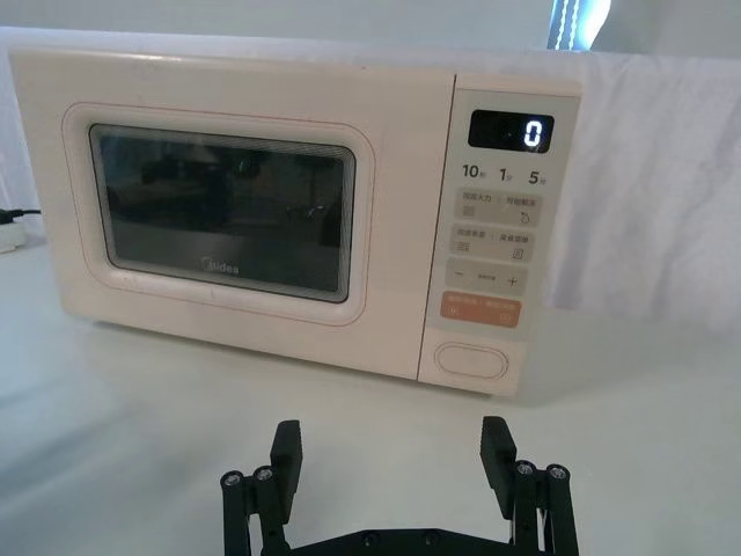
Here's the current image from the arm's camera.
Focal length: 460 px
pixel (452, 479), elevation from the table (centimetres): 0.0
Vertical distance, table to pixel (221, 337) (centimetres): 1.8
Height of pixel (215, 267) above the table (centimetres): 8.3
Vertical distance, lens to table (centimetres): 24.0
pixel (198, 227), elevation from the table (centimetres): 11.7
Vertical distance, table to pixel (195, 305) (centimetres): 4.6
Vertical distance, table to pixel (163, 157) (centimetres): 17.2
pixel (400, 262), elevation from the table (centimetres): 11.6
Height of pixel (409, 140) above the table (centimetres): 20.5
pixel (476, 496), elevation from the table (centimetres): 0.0
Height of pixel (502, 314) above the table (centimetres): 8.7
